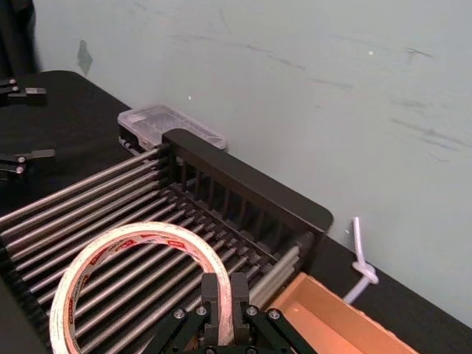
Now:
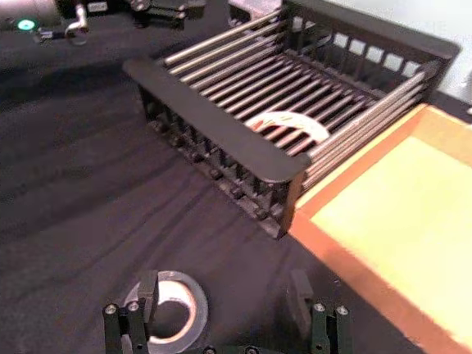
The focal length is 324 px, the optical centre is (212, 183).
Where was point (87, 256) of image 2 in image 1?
out of view
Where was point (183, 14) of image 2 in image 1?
[22, 167]
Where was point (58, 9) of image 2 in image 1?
out of view
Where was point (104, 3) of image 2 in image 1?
out of view
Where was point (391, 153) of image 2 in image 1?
hidden
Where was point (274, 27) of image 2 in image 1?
[153, 164]
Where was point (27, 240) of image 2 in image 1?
out of view
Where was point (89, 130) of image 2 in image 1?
out of view
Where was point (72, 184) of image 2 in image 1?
out of view
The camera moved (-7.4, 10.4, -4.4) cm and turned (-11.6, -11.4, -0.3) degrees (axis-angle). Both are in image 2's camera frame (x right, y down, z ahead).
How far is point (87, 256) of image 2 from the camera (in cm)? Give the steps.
Same point in image 1: out of view, so can't triangulate
Depth ≈ 28.0 cm
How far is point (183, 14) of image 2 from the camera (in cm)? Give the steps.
Same point in image 1: (22, 167)
Lens distortion: small
Corrected for the turn = (22, 167) rotated by (11.6, 11.4, 0.3) degrees = (97, 103)
Parallax in y = 103 − 14 = 89 px
Pixels from centre = 103 − 183 = -80 px
Depth = (focal length × move down − pixels from centre × move ahead) / parallax = (324 × 10.4 − (-80) × (-4.4)) / 89 = (3369.6 − 352) / 89 = 3017.6 / 89 = 33.9 cm
